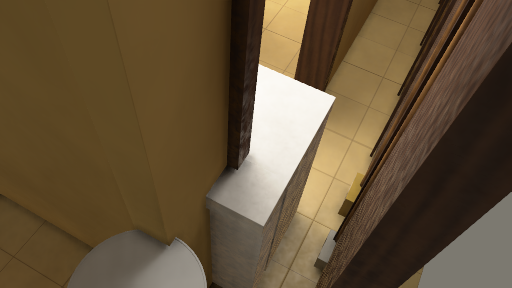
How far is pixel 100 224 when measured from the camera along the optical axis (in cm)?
172.5

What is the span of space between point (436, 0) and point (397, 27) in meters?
0.52

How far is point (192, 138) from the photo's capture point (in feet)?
3.32

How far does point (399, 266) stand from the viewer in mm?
990

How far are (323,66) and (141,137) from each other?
1.68 meters

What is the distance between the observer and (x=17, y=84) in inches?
41.90

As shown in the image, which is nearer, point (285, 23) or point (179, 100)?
point (179, 100)

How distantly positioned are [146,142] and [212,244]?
977mm

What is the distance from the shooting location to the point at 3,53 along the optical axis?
3.181 feet

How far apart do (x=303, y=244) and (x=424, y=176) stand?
159.2cm

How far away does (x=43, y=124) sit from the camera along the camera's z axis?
3.892 ft

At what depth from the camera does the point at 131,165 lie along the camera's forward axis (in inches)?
35.49

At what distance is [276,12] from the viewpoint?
3255 millimetres

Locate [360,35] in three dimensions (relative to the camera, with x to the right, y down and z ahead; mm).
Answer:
(760, -789, 3177)

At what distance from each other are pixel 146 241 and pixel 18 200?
51.60 inches

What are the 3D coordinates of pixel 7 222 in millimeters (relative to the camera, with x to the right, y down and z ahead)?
(-1253, 396, 2203)

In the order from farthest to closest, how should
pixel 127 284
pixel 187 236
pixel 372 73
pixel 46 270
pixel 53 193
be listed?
pixel 372 73 > pixel 46 270 > pixel 53 193 > pixel 187 236 > pixel 127 284

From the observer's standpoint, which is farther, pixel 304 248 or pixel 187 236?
pixel 304 248

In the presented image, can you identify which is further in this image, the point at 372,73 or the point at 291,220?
the point at 372,73

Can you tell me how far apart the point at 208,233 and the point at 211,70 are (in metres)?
0.81

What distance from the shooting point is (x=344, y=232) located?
1883 millimetres

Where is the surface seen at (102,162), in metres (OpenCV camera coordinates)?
(-0.416, 0.050, 1.184)

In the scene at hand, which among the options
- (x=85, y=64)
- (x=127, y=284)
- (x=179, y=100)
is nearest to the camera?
(x=85, y=64)
